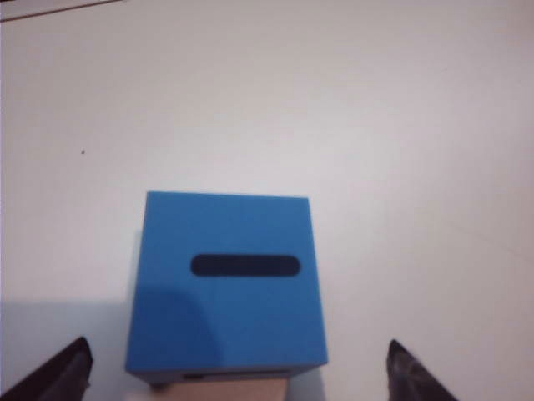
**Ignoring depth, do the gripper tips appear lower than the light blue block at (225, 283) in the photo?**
yes

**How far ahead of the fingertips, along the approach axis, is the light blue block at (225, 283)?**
1.6 cm

